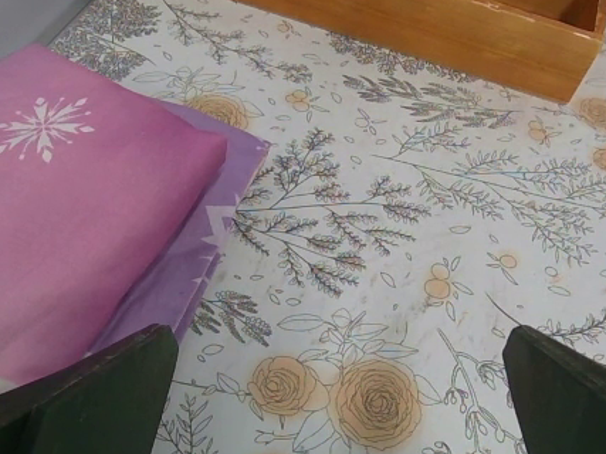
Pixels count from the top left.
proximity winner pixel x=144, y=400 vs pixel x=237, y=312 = Pixel x=144, y=400
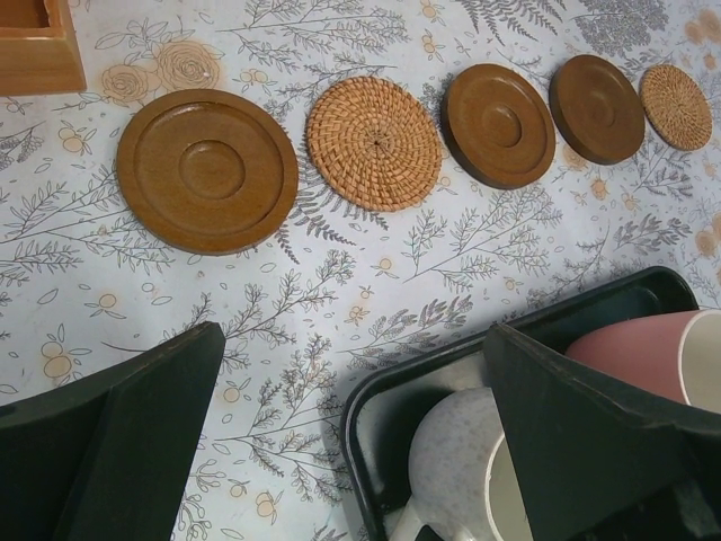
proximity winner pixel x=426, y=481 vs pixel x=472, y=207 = Pixel x=426, y=481
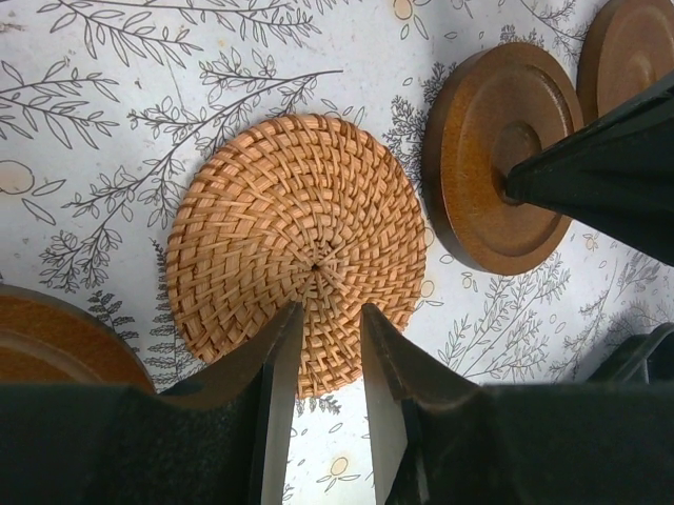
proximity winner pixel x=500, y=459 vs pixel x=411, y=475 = Pixel x=500, y=459
